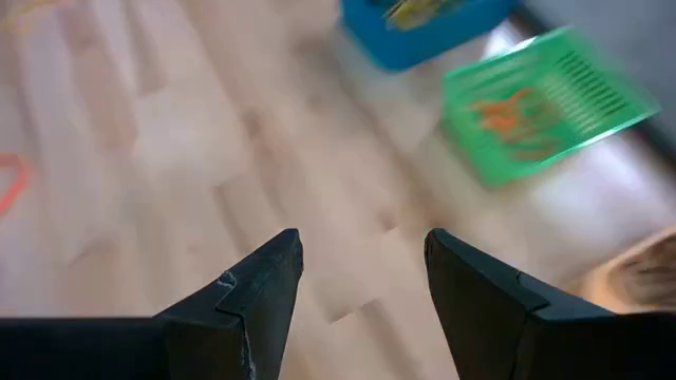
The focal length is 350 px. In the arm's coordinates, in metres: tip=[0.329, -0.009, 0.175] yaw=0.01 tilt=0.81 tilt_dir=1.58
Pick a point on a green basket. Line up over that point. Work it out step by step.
Green basket: pixel (539, 101)
Going straight down, the gripper lands at: (348, 309)
Error right in the picture ~ 0.201 m
Error up in the picture ~ 0.202 m
Picture right, in the arm's axes = (cos(yaw), sin(yaw)) = (cos(0.01), sin(0.01)) = (1.000, 0.010)
Picture up, in the arm's axes = (-sin(yaw), cos(yaw)) = (-0.010, 1.000)
Move = error right * picture right + error up * picture up = 0.201 * (1.000, 0.010) + 0.202 * (-0.010, 1.000) = (0.199, 0.204) m
New position = tip + move = (0.329, -0.009) + (0.199, 0.204) = (0.528, 0.195) m
Distance to move = sqrt(0.199**2 + 0.204**2) = 0.285 m
Already lined up (within 0.02 m)? 0.285 >= 0.02, so no
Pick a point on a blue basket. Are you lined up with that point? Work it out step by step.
Blue basket: pixel (399, 49)
Going straight down, the gripper lands at: (348, 309)
Error right in the picture ~ 0.053 m
Error up in the picture ~ 0.238 m
Picture right, in the arm's axes = (cos(yaw), sin(yaw)) = (cos(0.01), sin(0.01)) = (1.000, 0.010)
Picture up, in the arm's axes = (-sin(yaw), cos(yaw)) = (-0.010, 1.000)
Move = error right * picture right + error up * picture up = 0.053 * (1.000, 0.010) + 0.238 * (-0.010, 1.000) = (0.051, 0.239) m
New position = tip + move = (0.329, -0.009) + (0.051, 0.239) = (0.380, 0.230) m
Distance to move = sqrt(0.051**2 + 0.239**2) = 0.244 m
Lined up (within 0.02 m)? 0.244 >= 0.02, so no
